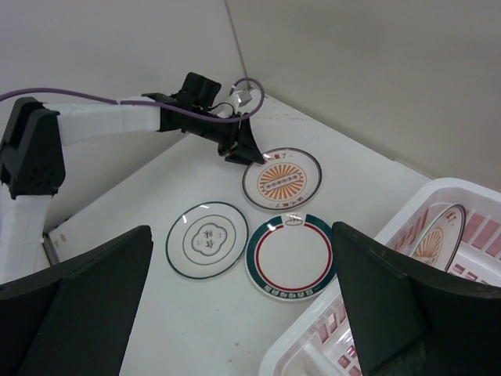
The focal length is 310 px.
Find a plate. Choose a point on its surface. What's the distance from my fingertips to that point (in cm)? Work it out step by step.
Where the fingertips would meet: at (241, 230), depth ≈ 14.9 cm
Plate: at (290, 260), depth ≈ 58.0 cm
Ahead = object depth - fingertip depth = 58.0 - 14.9 = 43.1 cm
Right of the fingertips ≈ 7.6 cm
Down from the fingertips ≈ 11.2 cm
Distance = √(ahead² + right² + down²) = √(43.1² + 7.6² + 11.2²) = 45.2 cm
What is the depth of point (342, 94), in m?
0.684
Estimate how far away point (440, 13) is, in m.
0.430
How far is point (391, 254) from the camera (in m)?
0.099
